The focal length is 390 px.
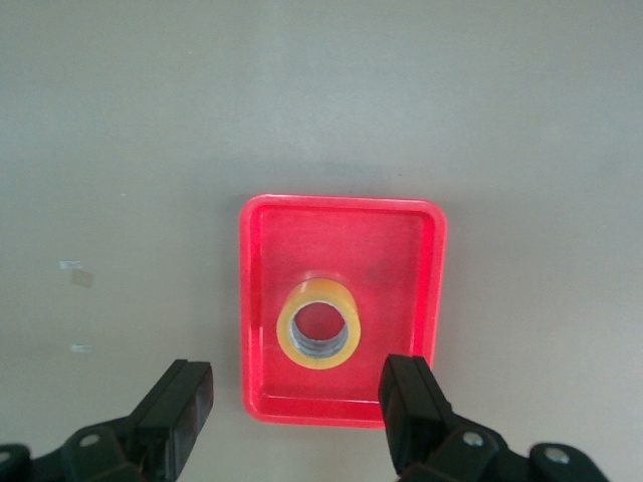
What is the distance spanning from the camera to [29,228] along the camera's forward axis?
546mm

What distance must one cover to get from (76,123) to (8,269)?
0.796 ft

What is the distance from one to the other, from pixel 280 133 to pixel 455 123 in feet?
0.736

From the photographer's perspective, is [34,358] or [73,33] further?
[34,358]

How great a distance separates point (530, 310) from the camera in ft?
1.784

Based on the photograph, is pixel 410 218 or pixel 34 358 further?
pixel 34 358

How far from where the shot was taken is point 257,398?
1.874ft

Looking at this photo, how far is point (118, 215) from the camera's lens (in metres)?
0.537

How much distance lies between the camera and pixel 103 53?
492 millimetres

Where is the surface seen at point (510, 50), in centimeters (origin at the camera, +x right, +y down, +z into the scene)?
(22.9, -23.6, 47.3)

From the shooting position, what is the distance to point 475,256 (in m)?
0.530

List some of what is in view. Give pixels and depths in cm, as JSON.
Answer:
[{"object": "tape", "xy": [318, 321], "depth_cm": 56.0}]

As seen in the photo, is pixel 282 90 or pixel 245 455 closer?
pixel 282 90

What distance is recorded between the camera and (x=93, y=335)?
579mm

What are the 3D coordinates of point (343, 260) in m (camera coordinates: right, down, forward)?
(0.026, 0.025, 0.538)

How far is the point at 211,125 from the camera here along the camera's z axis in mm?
506

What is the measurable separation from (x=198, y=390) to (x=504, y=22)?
523 millimetres

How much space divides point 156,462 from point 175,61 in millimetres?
489
